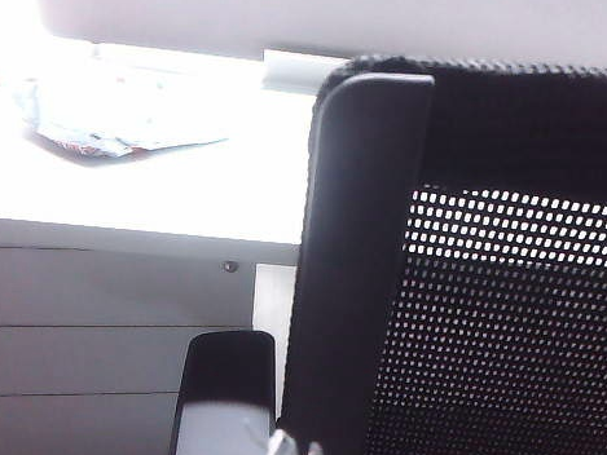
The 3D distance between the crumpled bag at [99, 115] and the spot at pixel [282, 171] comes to 21.4 centimeters.
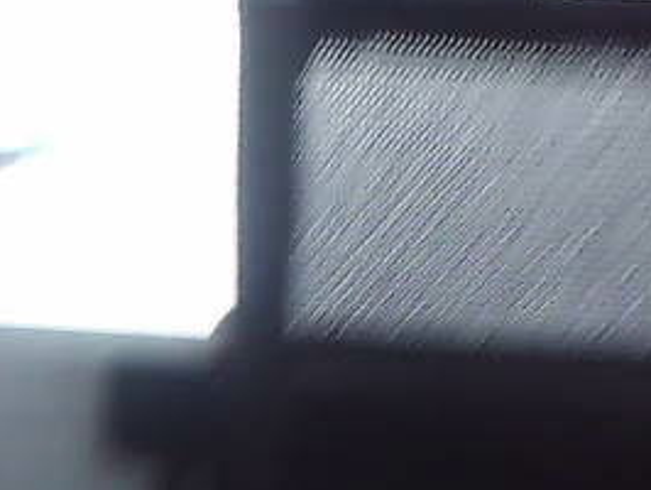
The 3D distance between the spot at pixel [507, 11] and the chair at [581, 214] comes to 11.0 centimeters.
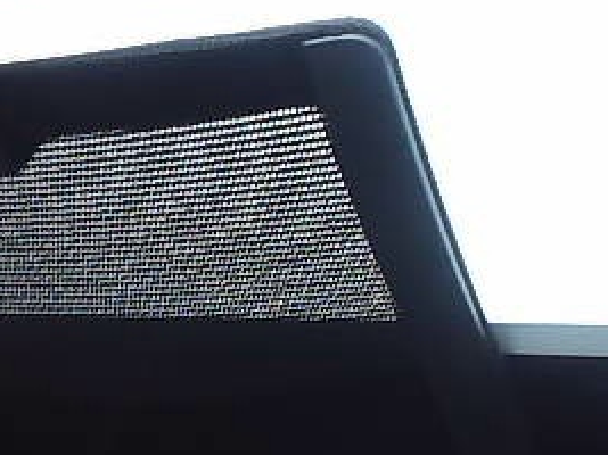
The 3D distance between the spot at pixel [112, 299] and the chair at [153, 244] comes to 6.7 centimeters.
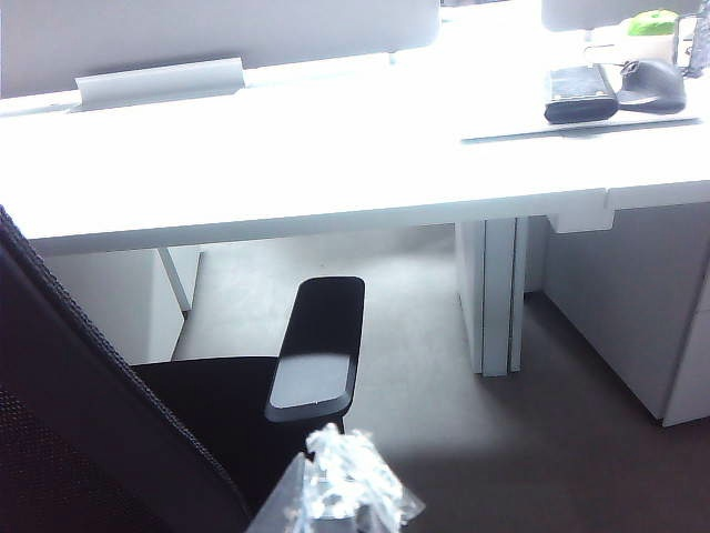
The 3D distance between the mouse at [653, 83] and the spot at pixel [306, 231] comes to 46.5 centimeters.
